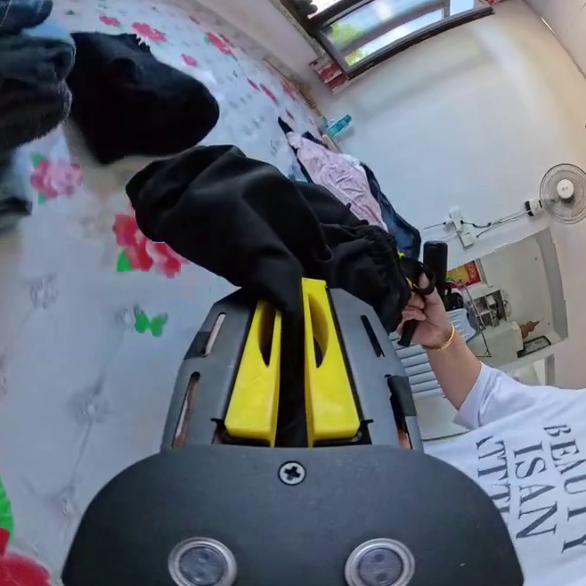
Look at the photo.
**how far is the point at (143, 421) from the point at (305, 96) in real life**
2.78 metres.

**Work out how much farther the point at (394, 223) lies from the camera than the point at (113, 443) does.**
1.14 metres.

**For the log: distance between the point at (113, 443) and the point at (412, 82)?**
2.83 metres.

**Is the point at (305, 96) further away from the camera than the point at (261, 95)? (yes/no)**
Yes.

